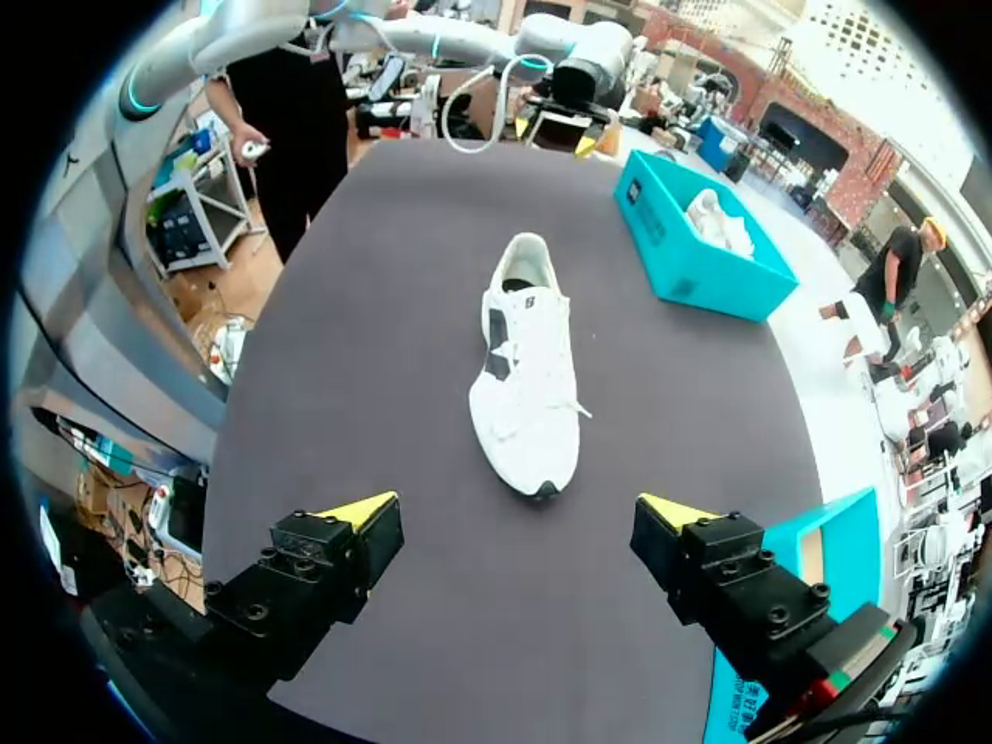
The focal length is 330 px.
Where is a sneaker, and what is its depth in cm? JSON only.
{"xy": [524, 409], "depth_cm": 30.6}
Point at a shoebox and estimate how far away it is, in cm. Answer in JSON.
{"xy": [690, 272], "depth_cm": 45.9}
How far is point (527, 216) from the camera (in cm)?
57.1
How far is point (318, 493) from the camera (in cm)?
28.9
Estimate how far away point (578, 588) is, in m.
0.291
